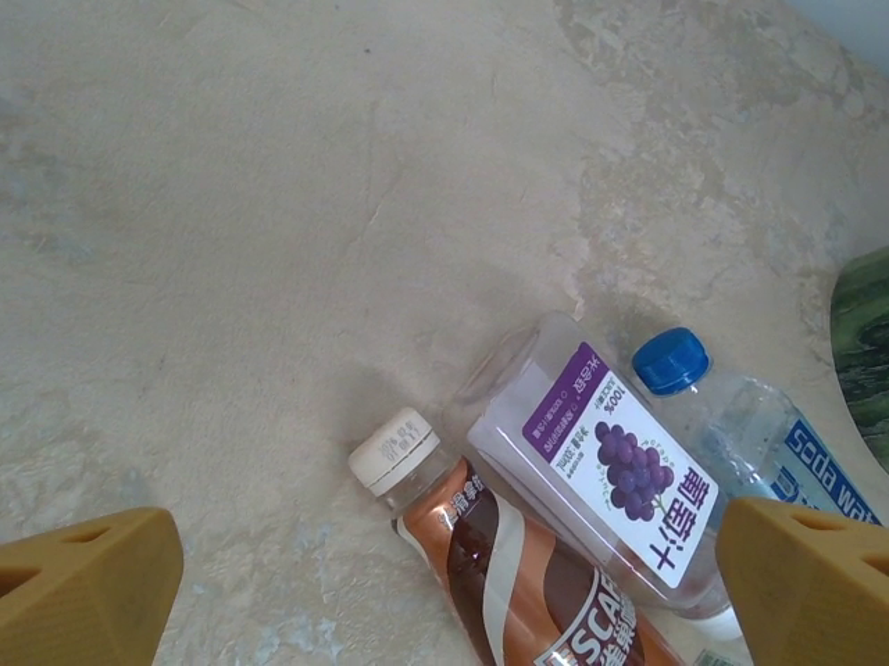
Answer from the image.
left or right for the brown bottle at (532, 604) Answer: right
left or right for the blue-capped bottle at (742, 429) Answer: right
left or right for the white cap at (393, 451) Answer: left
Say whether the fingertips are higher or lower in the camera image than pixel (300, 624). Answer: higher
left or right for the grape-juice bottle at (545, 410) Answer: right
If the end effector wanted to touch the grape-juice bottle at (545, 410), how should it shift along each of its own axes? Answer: right by 3.9 centimetres, down by 4.6 centimetres, forward by 10.3 centimetres
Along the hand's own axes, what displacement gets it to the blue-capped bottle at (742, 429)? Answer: right by 13.5 centimetres, down by 7.5 centimetres, forward by 13.0 centimetres
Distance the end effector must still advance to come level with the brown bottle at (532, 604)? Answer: 5.0 centimetres
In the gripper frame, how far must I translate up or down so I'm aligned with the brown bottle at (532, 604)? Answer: down by 8.6 centimetres
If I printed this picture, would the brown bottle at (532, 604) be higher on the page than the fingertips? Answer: no
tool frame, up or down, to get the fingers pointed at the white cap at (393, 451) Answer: down
